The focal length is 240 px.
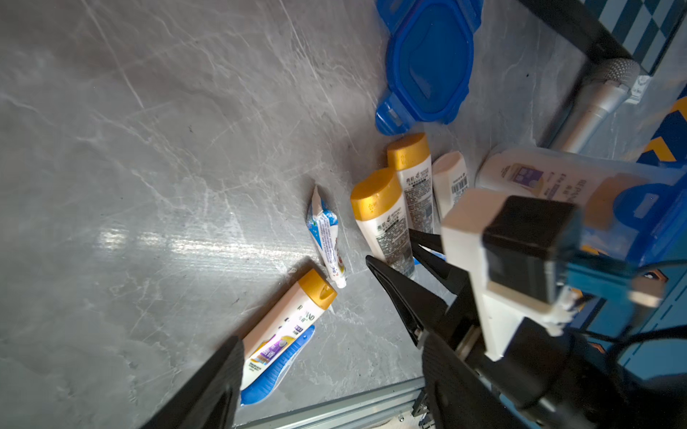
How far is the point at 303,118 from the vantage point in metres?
0.178

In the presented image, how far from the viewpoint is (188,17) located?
5.04 inches

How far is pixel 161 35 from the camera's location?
126 millimetres

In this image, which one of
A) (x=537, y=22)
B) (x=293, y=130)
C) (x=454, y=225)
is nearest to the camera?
(x=454, y=225)

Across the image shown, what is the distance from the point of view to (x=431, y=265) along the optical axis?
0.227 m

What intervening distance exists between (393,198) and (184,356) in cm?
21.9

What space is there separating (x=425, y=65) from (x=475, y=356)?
0.200m

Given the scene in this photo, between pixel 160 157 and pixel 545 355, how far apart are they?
25.5 centimetres

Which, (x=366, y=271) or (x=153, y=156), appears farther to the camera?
(x=366, y=271)

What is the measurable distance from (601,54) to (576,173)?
188 mm

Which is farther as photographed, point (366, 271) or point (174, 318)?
point (366, 271)

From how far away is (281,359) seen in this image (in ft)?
0.809

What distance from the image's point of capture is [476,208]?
11.5cm

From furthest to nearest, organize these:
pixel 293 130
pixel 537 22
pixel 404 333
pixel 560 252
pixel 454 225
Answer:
1. pixel 404 333
2. pixel 537 22
3. pixel 293 130
4. pixel 454 225
5. pixel 560 252

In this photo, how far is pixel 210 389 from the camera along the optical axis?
0.220 ft

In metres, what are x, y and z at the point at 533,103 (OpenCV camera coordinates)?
(0.228, -0.126, 0.300)

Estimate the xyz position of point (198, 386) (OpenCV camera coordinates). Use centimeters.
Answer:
(-4.0, 4.5, 6.6)

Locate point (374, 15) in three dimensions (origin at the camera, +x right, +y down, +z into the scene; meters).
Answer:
(0.022, -0.134, 0.173)

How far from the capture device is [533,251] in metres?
0.093

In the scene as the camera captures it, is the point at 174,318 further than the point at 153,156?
Yes

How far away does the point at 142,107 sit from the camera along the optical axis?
13.3 centimetres

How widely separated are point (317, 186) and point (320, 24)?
0.345 ft

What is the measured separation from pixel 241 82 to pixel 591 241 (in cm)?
30.7
